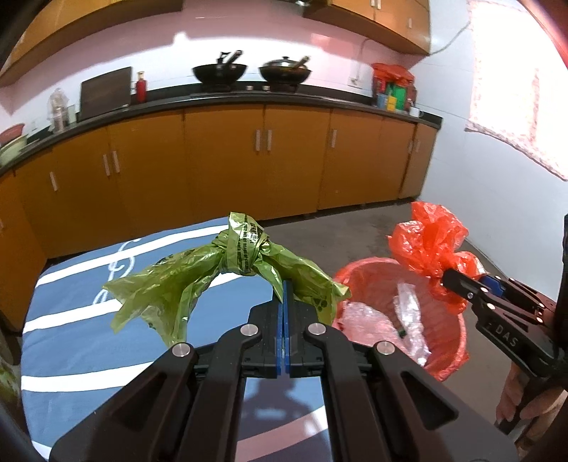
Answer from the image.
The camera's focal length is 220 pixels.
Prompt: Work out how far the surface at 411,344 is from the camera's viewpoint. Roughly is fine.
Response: About 29 centimeters.

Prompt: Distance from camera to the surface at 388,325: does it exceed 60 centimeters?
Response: No.

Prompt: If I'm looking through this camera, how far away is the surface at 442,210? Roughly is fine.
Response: About 16 centimeters.

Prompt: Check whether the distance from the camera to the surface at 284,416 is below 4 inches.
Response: No.

